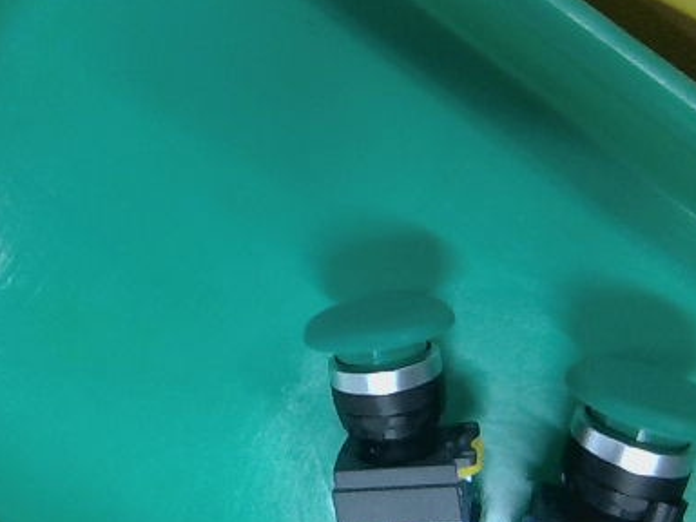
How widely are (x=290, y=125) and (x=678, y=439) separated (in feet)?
0.415

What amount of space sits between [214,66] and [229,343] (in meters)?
0.080

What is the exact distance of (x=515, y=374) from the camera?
9.23 inches

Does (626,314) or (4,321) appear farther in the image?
(4,321)

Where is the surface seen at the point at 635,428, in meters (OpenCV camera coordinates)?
(0.066, 0.039, 0.200)

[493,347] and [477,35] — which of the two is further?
[493,347]

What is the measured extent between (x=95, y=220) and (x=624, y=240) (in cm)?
14.9

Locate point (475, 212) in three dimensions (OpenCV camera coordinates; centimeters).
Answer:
(3.4, -1.3, 23.0)

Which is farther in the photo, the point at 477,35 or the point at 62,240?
the point at 62,240

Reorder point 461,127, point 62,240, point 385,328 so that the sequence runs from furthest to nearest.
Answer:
point 62,240 > point 461,127 > point 385,328

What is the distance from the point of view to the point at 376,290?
238mm

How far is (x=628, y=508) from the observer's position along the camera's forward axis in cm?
20.4

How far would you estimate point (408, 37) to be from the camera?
22.5cm

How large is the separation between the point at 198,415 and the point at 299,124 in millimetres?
92

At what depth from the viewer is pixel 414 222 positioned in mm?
233

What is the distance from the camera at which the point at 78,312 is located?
254 mm

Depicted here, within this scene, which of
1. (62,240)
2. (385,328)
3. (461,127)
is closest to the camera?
(385,328)

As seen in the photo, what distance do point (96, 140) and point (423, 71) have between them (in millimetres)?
97

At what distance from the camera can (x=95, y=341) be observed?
0.835 ft

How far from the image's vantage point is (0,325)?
259 millimetres

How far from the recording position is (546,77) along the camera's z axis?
0.209 meters

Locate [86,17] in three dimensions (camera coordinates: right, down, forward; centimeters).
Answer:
(-7.6, -7.1, 24.1)
